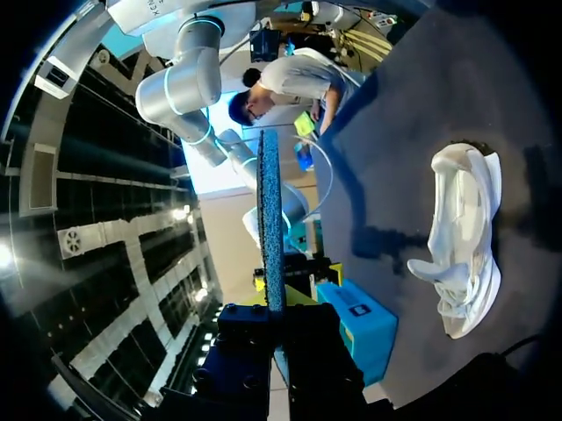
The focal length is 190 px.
nearer the camera, pixel (x=147, y=329) or pixel (x=373, y=234): Pixel (x=373, y=234)
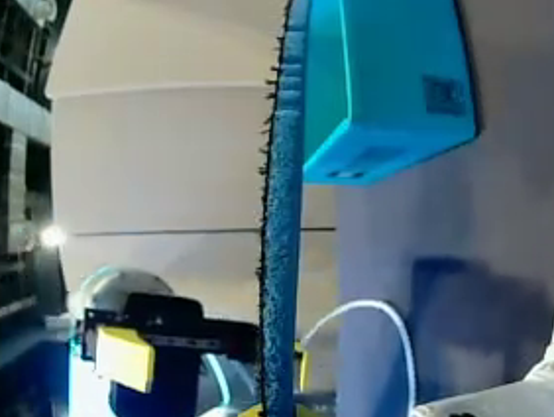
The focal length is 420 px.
nearer the camera, pixel (x=221, y=174) or pixel (x=480, y=120): Pixel (x=480, y=120)
